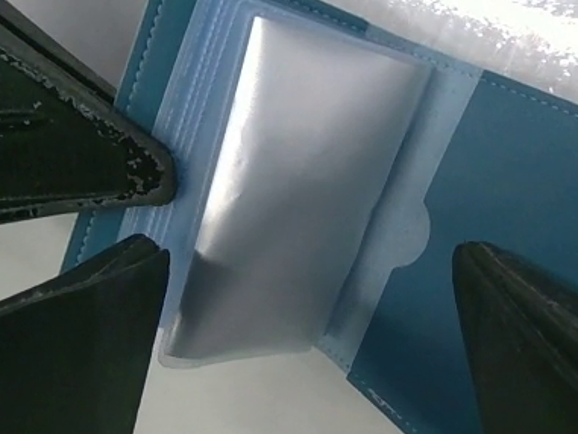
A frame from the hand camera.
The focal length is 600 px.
Figure out whether the blue cover near x=575, y=190 lies left or right of the hand.
(A) left (B) right
Answer:
B
What's the sideways correction so the jaws line up with the blue card holder near x=536, y=175?
(A) 55 mm left (B) 55 mm right
Answer:
B
How far is the blue card holder near x=536, y=175 beyond where the jaws currently end, along the gripper axis?
Answer:
11 mm
